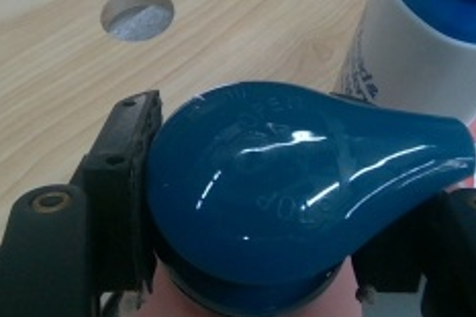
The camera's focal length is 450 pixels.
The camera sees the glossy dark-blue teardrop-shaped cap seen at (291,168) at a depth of 0.073m.
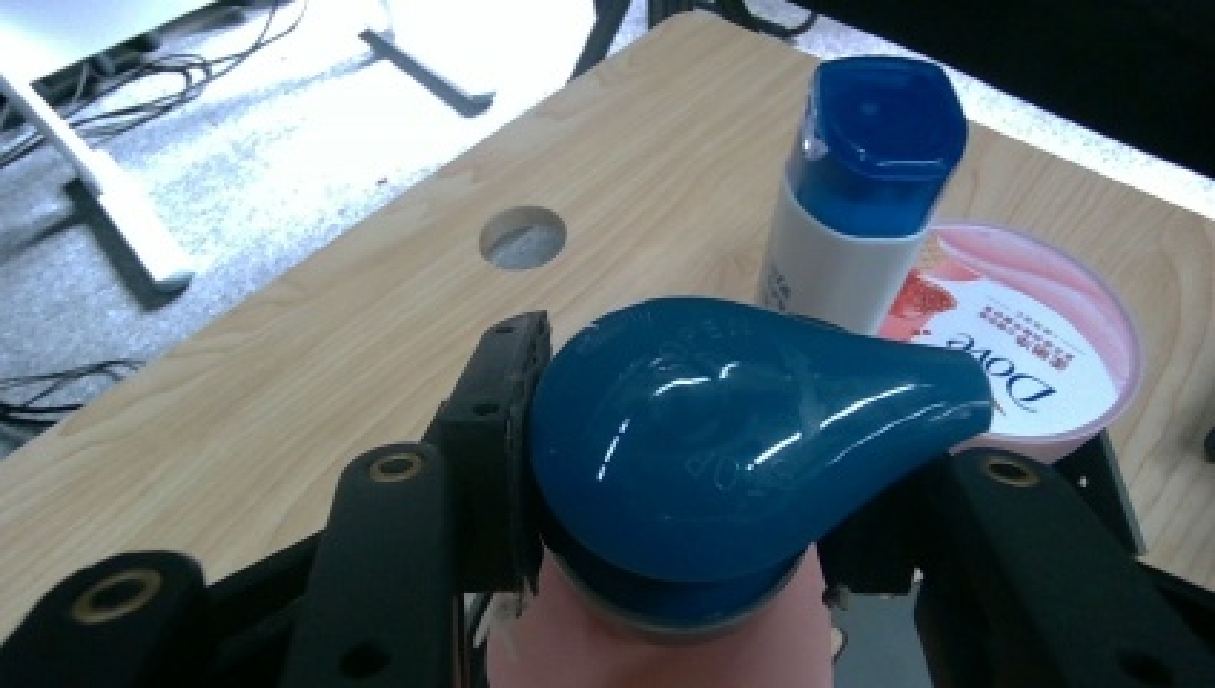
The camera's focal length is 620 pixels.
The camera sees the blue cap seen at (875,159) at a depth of 0.128m.
